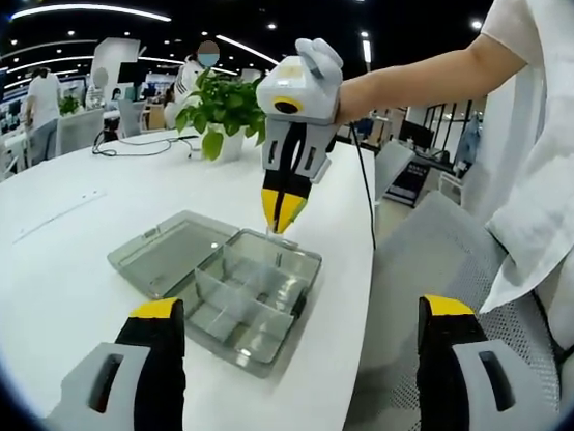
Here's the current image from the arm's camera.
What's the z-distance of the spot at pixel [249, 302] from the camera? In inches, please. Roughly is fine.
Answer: about 7 in
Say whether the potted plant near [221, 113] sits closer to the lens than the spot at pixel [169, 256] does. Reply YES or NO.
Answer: NO
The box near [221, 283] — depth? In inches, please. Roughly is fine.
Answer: about 8 in
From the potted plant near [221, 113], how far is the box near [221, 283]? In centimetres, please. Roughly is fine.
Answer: about 55 cm
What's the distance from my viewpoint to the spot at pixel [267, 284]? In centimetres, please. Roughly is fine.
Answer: about 27 cm
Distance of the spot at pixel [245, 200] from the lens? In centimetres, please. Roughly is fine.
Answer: about 48 cm
